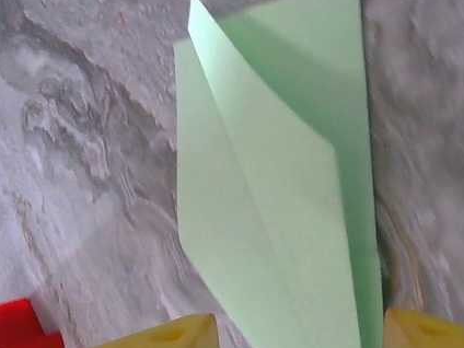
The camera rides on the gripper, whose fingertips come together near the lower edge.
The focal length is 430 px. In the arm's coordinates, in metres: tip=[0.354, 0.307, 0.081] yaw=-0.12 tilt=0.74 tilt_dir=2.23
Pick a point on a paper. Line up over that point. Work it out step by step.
Paper: pixel (275, 194)
Where the gripper would land: (399, 281)
Gap right in the picture ≈ -0.049 m
Gap up in the picture ≈ 0.031 m
Picture right, in the arm's axes = (cos(yaw), sin(yaw)) = (cos(-0.12), sin(-0.12)) = (0.993, -0.120)
Picture up, in the arm's axes = (-sin(yaw), cos(yaw)) = (0.120, 0.993)
Move = gap right × picture right + gap up × picture up = -0.049 × (0.993, -0.120) + 0.031 × (0.120, 0.993) = (-0.045, 0.037) m
Target = tip + move = (0.354, 0.307) + (-0.045, 0.037) = (0.309, 0.344) m
Length of the move = √((-0.045)² + 0.037²) = 0.058 m
Lined up to begin with (within 0.02 m)? 0.058 ≥ 0.02, so no
